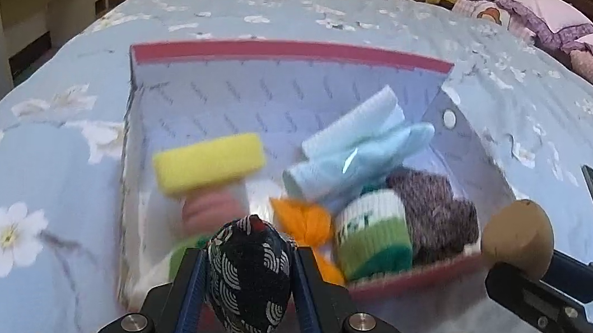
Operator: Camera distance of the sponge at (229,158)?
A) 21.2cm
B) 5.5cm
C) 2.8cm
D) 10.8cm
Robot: A
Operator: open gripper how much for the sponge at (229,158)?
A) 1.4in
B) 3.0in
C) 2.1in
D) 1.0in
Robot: D
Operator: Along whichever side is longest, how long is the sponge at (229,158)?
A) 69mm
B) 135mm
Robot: A
